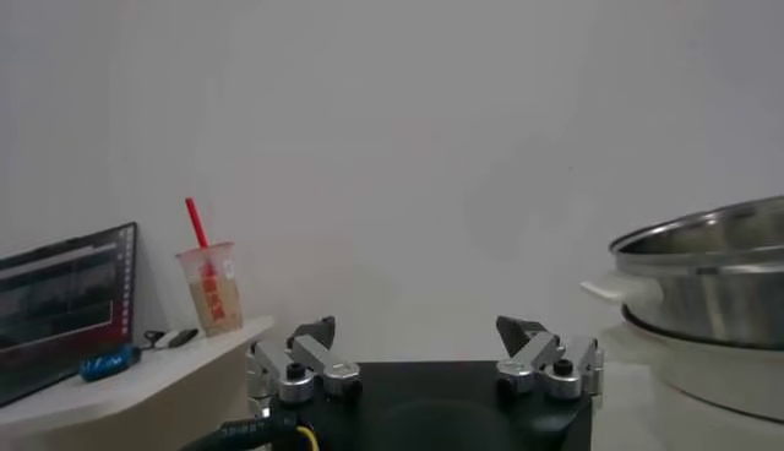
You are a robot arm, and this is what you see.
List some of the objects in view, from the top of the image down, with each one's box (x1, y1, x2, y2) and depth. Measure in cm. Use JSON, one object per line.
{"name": "silver metal pot", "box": [582, 196, 784, 349], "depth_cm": 30.8}
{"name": "white electric cooker", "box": [582, 197, 784, 451], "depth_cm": 32.1}
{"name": "black monitor", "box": [0, 223, 137, 406], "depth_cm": 80.5}
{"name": "plastic drink cup", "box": [178, 243, 243, 336], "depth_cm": 64.9}
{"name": "blue object", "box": [80, 344, 141, 382], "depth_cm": 51.8}

